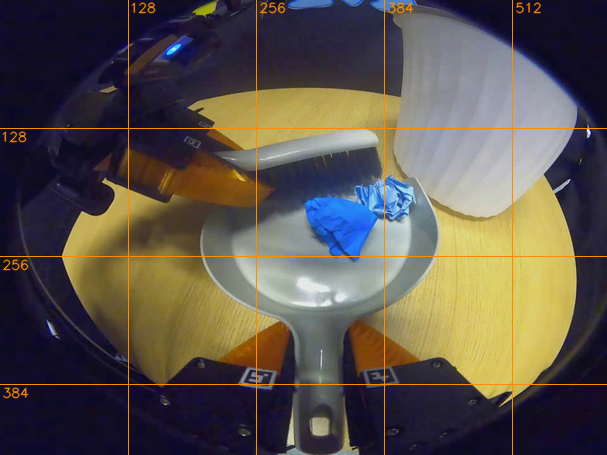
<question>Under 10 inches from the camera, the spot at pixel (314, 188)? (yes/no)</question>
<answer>yes</answer>
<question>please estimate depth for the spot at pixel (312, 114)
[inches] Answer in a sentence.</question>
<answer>The spot at pixel (312, 114) has a depth from the camera of 11.1 inches.</answer>
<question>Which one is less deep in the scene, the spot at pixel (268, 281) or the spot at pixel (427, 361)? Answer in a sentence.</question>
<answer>Of the spot at pixel (268, 281) and the spot at pixel (427, 361), the shallower in depth is the spot at pixel (427, 361).</answer>
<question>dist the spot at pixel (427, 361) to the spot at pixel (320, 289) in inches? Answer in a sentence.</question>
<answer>The estimated distance from the spot at pixel (320, 289) to the spot at pixel (427, 361) is 4.1 inches.</answer>
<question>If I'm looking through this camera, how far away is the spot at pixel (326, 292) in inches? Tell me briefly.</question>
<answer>The spot at pixel (326, 292) sits 6.0 inches from the camera.</answer>
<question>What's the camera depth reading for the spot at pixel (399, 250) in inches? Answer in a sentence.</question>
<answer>The range from the camera to the spot at pixel (399, 250) is 6.1 inches.</answer>
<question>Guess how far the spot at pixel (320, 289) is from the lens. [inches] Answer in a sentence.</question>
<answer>The camera sees the spot at pixel (320, 289) at a depth of 6.0 inches.</answer>
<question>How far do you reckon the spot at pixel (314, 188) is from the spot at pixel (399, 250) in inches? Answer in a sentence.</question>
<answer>The Euclidean distance from the spot at pixel (314, 188) to the spot at pixel (399, 250) measures 4.3 inches.</answer>
